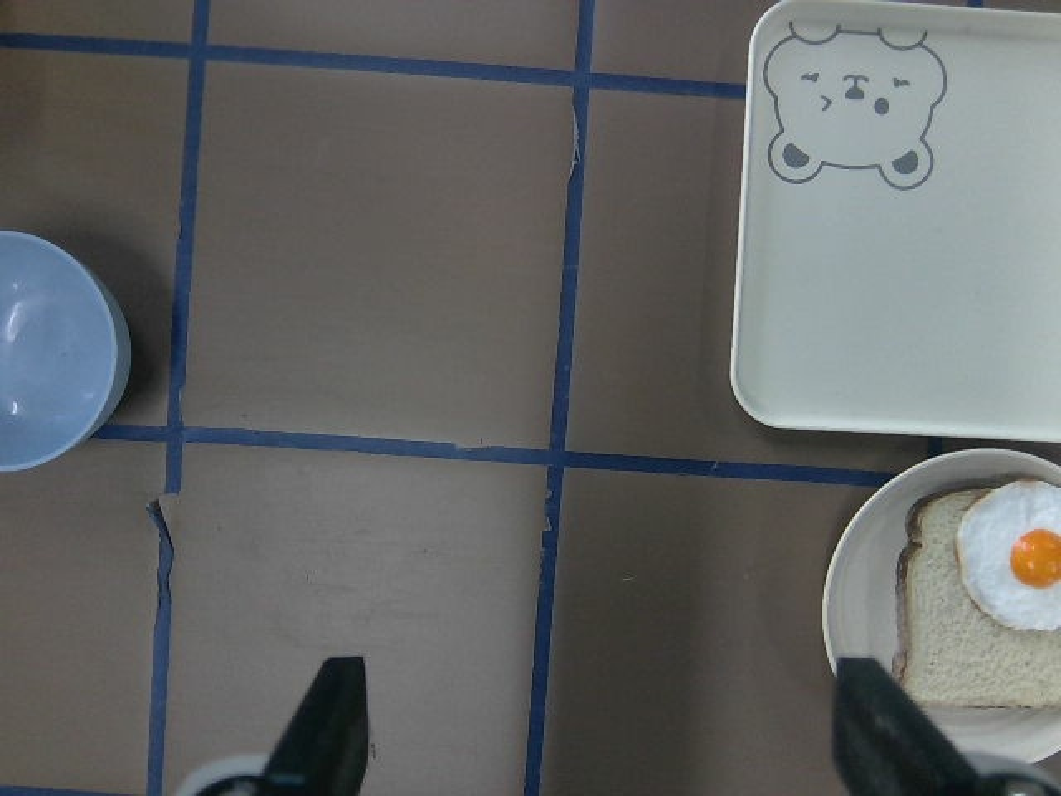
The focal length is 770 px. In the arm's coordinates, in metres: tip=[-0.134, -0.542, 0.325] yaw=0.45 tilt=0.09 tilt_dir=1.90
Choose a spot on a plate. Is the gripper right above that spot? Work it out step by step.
Plate: at (859, 626)
Going straight down, the gripper lands at: (550, 483)
Error right in the picture ≈ 0.196 m
Error up in the picture ≈ -0.093 m
Picture right, in the arm's axes = (cos(yaw), sin(yaw)) = (cos(0.45), sin(0.45)) = (0.900, 0.435)
Picture up, in the arm's axes = (-sin(yaw), cos(yaw)) = (-0.435, 0.900)
Move = error right * picture right + error up * picture up = 0.196 * (0.900, 0.435) + (-0.093) * (-0.435, 0.900) = (0.217, 0.002) m
Target = tip + move = (-0.134, -0.542) + (0.217, 0.002) = (0.083, -0.540) m
Distance to move = sqrt(0.217^2 + 0.002^2) = 0.217 m
Lined up (within 0.02 m)? 0.217 >= 0.02, so no
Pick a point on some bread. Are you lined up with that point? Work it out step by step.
Bread: at (959, 659)
Going straight down, the gripper lands at: (550, 483)
Error right in the picture ≈ 0.252 m
Error up in the picture ≈ -0.110 m
Picture right, in the arm's axes = (cos(yaw), sin(yaw)) = (cos(0.45), sin(0.45)) = (0.900, 0.435)
Picture up, in the arm's axes = (-sin(yaw), cos(yaw)) = (-0.435, 0.900)
Move = error right * picture right + error up * picture up = 0.252 * (0.900, 0.435) + (-0.110) * (-0.435, 0.900) = (0.275, 0.011) m
Target = tip + move = (-0.134, -0.542) + (0.275, 0.011) = (0.141, -0.531) m
Distance to move = sqrt(0.275^2 + 0.011^2) = 0.275 m
Lined up (within 0.02 m)? 0.275 >= 0.02, so no
